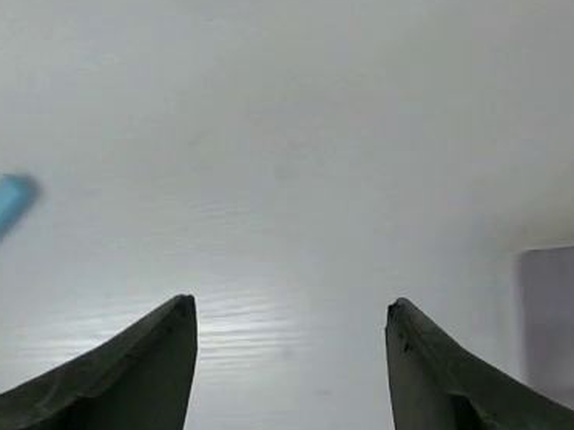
Work out how far the gripper fingertips are from the blue pen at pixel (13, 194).
Options: 35 centimetres | 19 centimetres | 64 centimetres | 10 centimetres
35 centimetres
